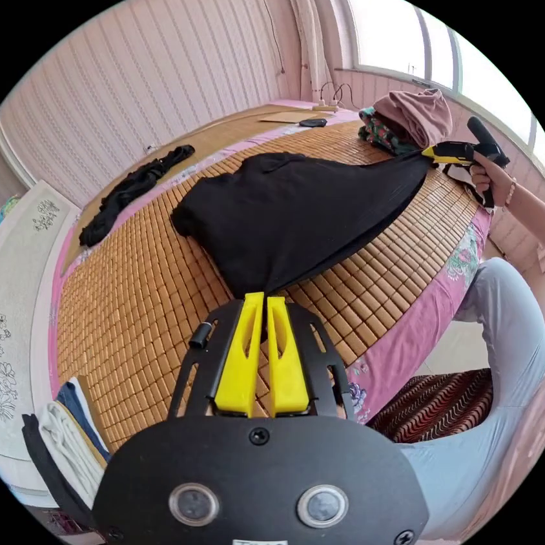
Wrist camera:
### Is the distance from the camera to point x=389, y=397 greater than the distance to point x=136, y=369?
no

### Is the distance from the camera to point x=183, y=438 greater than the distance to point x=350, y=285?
no

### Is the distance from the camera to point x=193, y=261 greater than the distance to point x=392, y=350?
yes

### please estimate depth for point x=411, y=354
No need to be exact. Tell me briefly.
That's 265 mm.

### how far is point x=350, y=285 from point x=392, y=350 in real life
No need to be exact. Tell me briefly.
~151 mm

